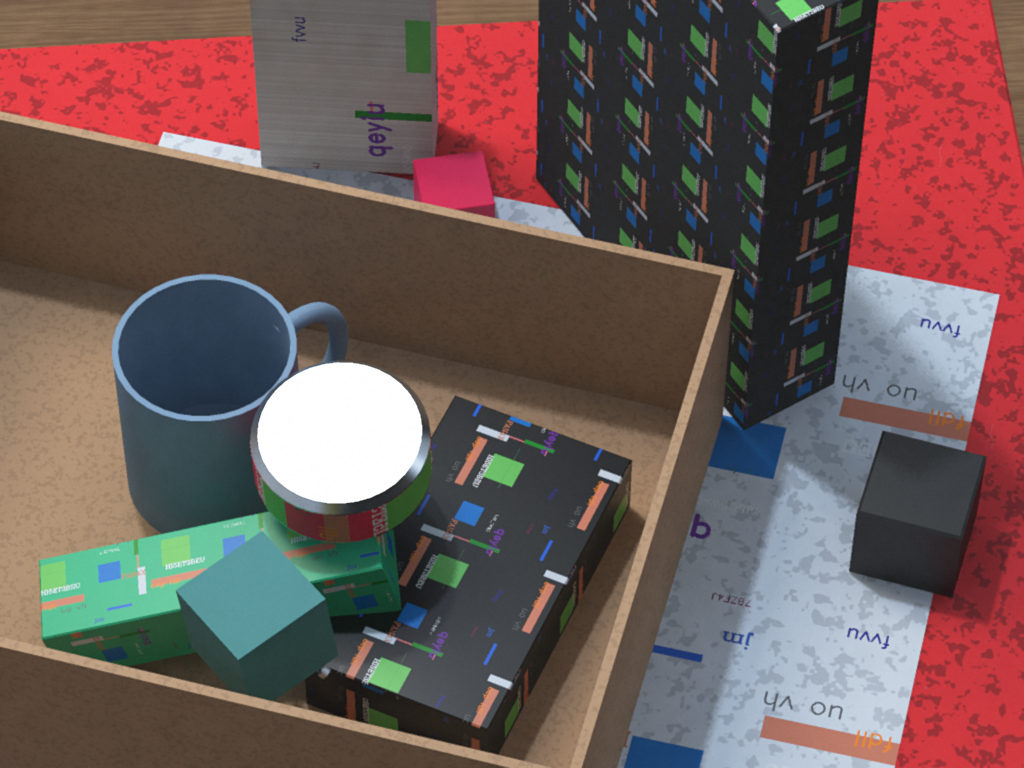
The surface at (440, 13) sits 10.2 ft from the camera.
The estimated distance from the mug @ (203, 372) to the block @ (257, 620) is 0.7 ft.
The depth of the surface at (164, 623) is 6.2 ft.
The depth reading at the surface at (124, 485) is 6.6 ft.
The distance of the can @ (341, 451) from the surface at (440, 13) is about 4.2 ft.
